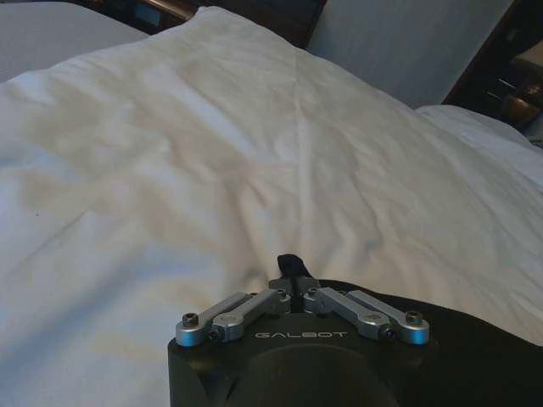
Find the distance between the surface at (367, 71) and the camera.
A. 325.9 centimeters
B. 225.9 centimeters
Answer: A.
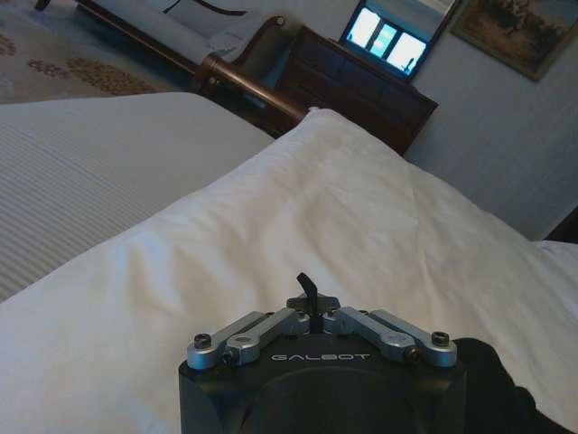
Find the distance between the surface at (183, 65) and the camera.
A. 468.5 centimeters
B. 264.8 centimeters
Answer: B.
